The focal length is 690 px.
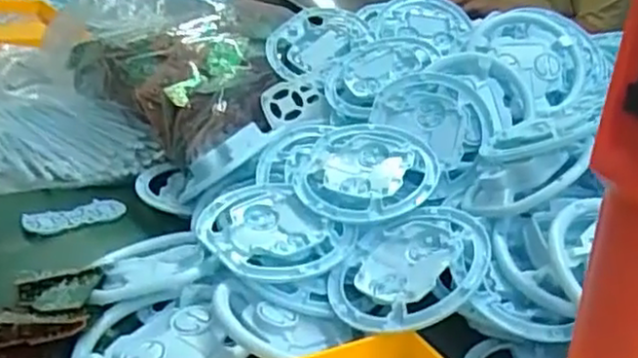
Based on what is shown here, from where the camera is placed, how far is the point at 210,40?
2.243ft

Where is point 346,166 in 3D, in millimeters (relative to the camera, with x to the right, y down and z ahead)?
(22, -9, 521)

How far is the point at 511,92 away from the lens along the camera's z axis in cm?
57.8

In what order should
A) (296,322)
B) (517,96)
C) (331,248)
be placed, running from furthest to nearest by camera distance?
(517,96) > (331,248) > (296,322)

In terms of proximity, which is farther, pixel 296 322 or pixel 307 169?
pixel 307 169

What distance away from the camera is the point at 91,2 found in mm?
713

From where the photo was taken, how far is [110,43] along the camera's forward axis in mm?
693

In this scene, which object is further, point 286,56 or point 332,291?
point 286,56

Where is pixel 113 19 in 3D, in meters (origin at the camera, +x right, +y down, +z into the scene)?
(-0.200, -0.158, 0.713)

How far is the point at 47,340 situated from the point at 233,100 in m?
0.272

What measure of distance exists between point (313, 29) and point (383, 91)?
0.553ft

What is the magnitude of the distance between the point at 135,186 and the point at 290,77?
0.167 metres

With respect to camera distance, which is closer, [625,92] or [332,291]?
[625,92]

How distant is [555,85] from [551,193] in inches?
7.44

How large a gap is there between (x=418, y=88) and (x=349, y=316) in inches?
8.76

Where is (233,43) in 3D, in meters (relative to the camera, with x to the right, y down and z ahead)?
(-0.080, -0.131, 0.675)

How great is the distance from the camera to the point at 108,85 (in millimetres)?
678

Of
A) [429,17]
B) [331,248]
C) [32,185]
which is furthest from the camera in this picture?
[429,17]

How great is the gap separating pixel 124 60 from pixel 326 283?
0.338m

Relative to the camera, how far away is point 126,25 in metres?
0.719

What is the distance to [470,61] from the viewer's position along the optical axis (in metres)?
0.572

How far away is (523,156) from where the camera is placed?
0.453 m

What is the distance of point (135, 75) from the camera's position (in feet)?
2.157
